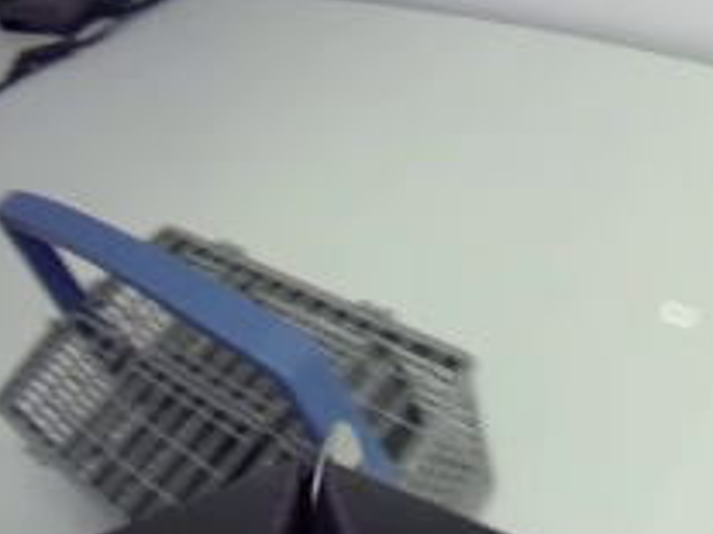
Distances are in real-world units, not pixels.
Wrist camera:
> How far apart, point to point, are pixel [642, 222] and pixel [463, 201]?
About 5.3 inches, straight-line.
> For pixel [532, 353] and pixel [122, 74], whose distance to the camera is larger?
I think pixel [122, 74].
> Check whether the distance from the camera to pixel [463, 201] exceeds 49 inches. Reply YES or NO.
NO
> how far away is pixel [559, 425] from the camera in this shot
Its depth is about 16.9 inches.
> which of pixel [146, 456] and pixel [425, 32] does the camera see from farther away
I'd go with pixel [425, 32].
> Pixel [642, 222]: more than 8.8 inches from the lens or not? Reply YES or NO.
YES
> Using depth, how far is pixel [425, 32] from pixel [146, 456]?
That's roughly 21.8 inches.
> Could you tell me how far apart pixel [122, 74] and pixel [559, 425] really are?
About 26.7 inches, straight-line.
